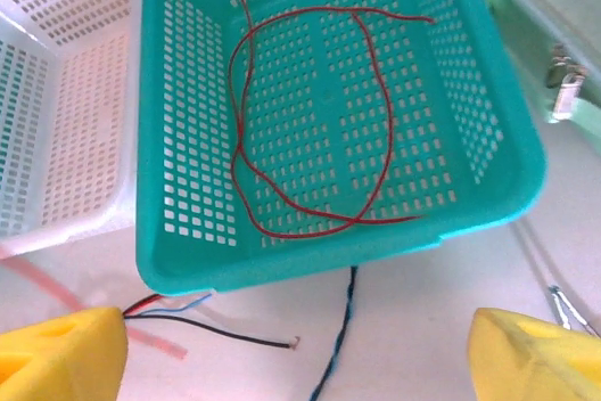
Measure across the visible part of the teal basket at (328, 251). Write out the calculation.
Real size ≈ 26.6 cm
Edges: (139, 112), (500, 40)
Size in the image = sqrt((500 - 139)^2 + (112 - 40)^2) = 368 px
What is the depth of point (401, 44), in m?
0.41
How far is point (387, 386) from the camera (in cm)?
31.5
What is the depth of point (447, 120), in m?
0.36
